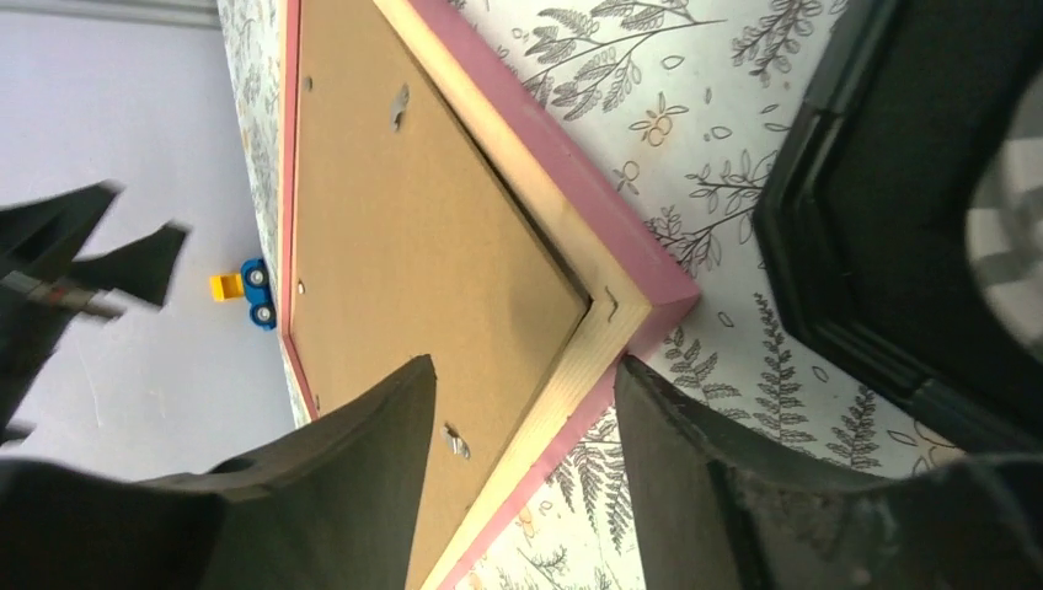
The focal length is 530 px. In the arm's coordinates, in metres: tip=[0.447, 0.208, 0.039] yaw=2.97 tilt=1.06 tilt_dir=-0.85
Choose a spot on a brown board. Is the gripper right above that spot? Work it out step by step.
Brown board: pixel (428, 275)
Going straight down, the gripper lands at: (580, 349)
Offset right in the image ≈ -0.114 m
Offset up in the image ≈ 0.000 m
Image right, in the arm's axes = (cos(yaw), sin(yaw)) = (cos(2.97), sin(2.97)) = (-0.985, 0.171)
Image up, in the arm's axes = (-sin(yaw), cos(yaw)) = (-0.171, -0.985)
Move = offset right * image right + offset up * image up = -0.114 * (-0.985, 0.171) + 0.000 * (-0.171, -0.985) = (0.112, -0.019) m
Goal = tip + move = (0.447, 0.208) + (0.112, -0.019) = (0.559, 0.189) m
Distance to move = sqrt(0.112^2 + (-0.019)^2) = 0.114 m
Lined up (within 0.02 m)? 0.114 >= 0.02, so no
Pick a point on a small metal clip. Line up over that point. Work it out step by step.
Small metal clip: pixel (400, 101)
Going straight down, the gripper lands at: (580, 349)
Offset right in the image ≈ -0.130 m
Offset up in the image ≈ 0.078 m
Image right, in the arm's axes = (cos(yaw), sin(yaw)) = (cos(2.97), sin(2.97)) = (-0.985, 0.171)
Image up, in the arm's axes = (-sin(yaw), cos(yaw)) = (-0.171, -0.985)
Move = offset right * image right + offset up * image up = -0.130 * (-0.985, 0.171) + 0.078 * (-0.171, -0.985) = (0.115, -0.099) m
Goal = tip + move = (0.447, 0.208) + (0.115, -0.099) = (0.562, 0.109) m
Distance to move = sqrt(0.115^2 + (-0.099)^2) = 0.152 m
Already lined up (within 0.02 m)? 0.152 >= 0.02, so no
